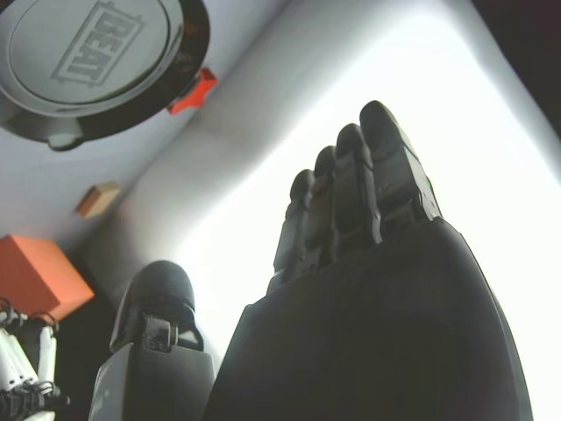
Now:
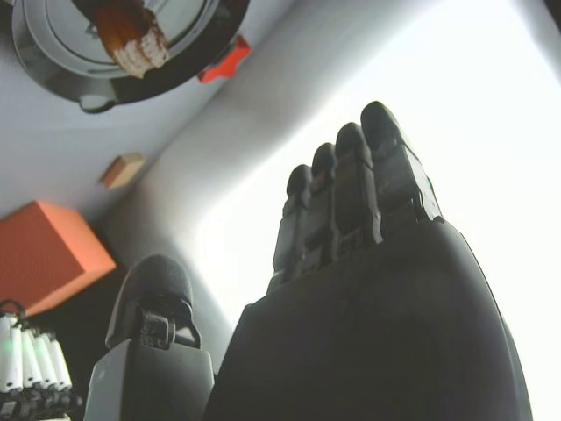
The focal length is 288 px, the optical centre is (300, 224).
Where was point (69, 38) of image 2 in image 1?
[34, 84]
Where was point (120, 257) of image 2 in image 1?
[100, 285]
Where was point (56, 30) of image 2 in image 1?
[21, 78]
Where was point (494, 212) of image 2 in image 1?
[459, 222]
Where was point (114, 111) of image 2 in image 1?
[84, 147]
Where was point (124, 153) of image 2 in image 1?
[98, 182]
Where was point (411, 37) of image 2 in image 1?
[367, 64]
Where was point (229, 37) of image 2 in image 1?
[193, 71]
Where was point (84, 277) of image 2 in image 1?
[60, 309]
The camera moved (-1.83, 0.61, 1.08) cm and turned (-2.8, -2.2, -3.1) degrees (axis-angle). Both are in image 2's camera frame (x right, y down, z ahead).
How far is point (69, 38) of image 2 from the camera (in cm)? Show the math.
Match in image 1: (34, 84)
Lens distortion: small
With the camera's turn undone = (34, 84) rotated by (2.8, 2.2, 3.1) degrees = (55, 57)
Shift in y = 57 − 38 = 19 px
Pixels from centre = 57 − 224 = -167 px
Depth = (focal length × move down − pixels from centre × move ahead) ÷ shift = (288 × 0.61 − (-167) × 1.08) ÷ 19 = (175.68 − (-180.36)) ÷ 19 = 356.04 ÷ 19 = 18.7 cm
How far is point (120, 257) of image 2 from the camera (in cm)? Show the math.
Match in image 1: (100, 285)
Lens distortion: small
With the camera's turn undone = (100, 285) rotated by (2.8, 2.2, 3.1) degrees = (115, 259)
Shift in x = 115 − 120 = -5 px, too small to triangulate
Depth ≈ 55.6 cm
